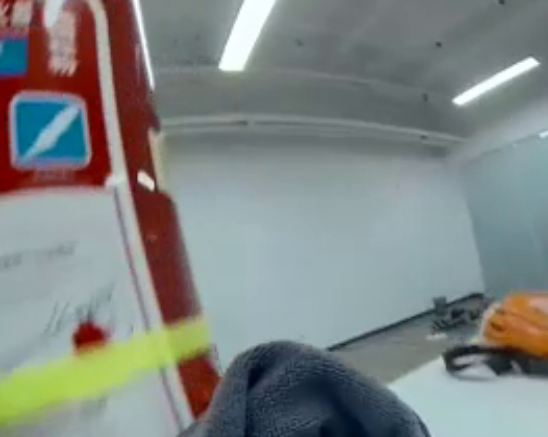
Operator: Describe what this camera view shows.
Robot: The view shows a mostly empty room with pale walls and bright strip lights on the ceiling. A red object with labels and a yellow-green strip fills the left side, and dark grey fabric is at the bottom. An orange item with a black part sits on a white surface at the right.
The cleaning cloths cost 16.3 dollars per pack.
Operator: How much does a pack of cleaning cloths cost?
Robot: A pack costs 16.3 dollars.
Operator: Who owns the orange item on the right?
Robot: Can't tell from the photo.
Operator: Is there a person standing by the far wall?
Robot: No, nobody is standing there.
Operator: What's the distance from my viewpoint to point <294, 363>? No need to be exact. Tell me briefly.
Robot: The depth of point <294, 363> is 0.1m.
